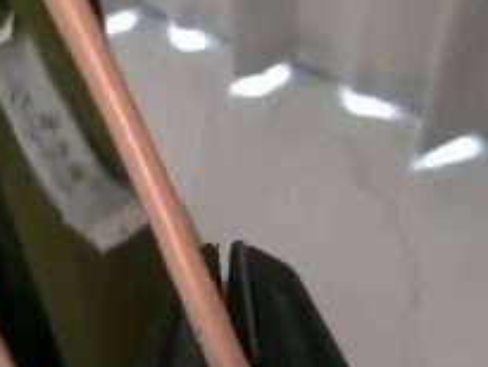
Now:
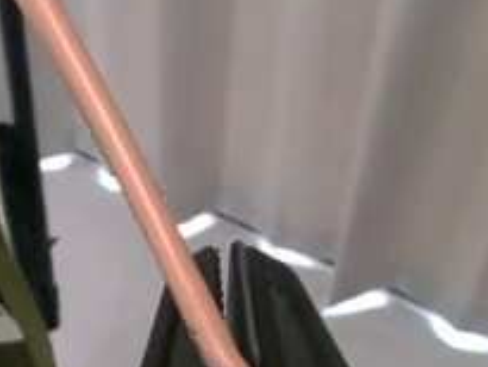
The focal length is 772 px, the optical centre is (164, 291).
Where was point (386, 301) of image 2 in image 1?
[478, 151]
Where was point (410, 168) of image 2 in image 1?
out of view
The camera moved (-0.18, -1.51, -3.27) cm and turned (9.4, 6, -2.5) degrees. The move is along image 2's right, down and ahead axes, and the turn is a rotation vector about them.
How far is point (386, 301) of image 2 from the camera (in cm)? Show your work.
Match in image 1: (478, 151)
Lens distortion: small
Corrected for the turn = (478, 151) rotated by (-9.4, -6, 2.5) degrees = (386, 293)
Disparity in y = 293 - 301 = -8 px, too small to triangulate
Depth ≈ 154.5 cm
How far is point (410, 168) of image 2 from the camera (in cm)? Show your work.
Match in image 1: out of view, so can't triangulate
Depth ≈ 131.5 cm
